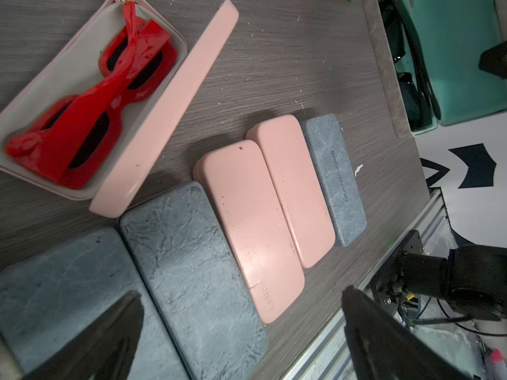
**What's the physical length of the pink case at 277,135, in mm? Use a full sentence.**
The physical length of the pink case at 277,135 comes to roughly 160 millimetres.

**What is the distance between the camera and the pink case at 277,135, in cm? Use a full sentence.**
The distance from the camera to the pink case at 277,135 is 23.3 centimetres.

